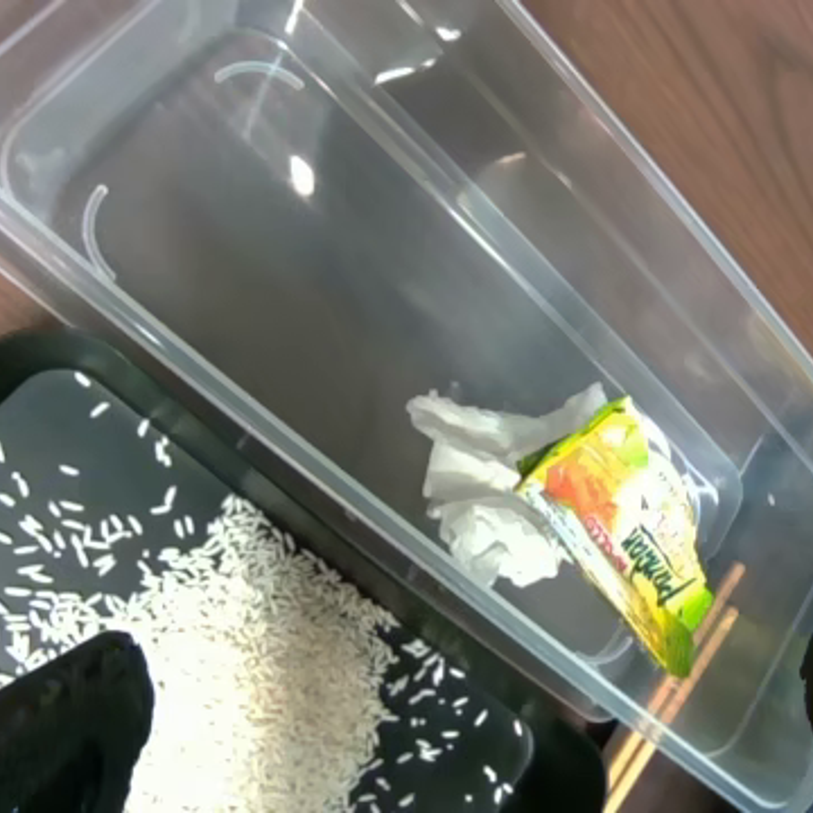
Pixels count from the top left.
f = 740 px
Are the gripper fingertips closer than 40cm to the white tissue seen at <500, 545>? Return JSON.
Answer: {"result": true}
